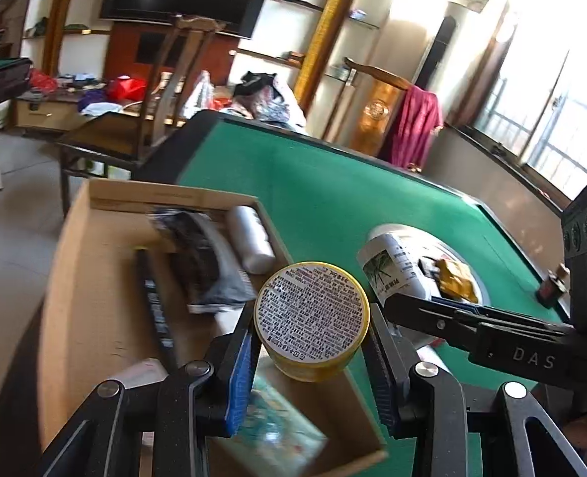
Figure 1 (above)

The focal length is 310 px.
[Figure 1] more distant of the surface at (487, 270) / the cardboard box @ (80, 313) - The surface at (487, 270).
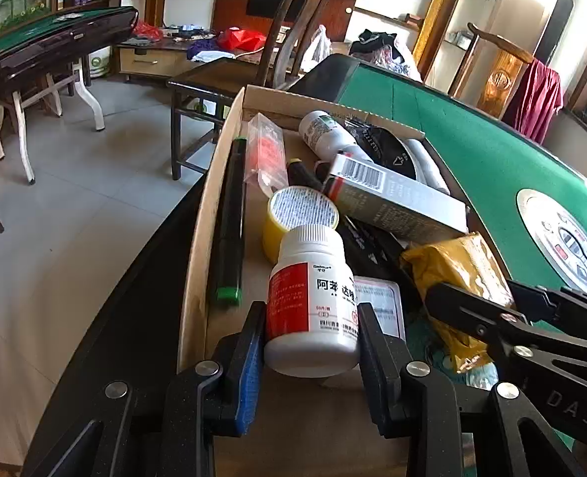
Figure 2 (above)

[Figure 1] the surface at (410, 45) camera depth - 69.3 in.
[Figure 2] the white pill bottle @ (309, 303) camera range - 3.8 in.
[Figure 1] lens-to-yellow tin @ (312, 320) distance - 3.8 in.
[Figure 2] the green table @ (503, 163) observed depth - 16.6 in.
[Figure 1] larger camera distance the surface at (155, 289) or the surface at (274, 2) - The surface at (274, 2).
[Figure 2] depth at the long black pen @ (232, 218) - 7.2 in.
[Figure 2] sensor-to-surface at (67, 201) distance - 45.0 in.
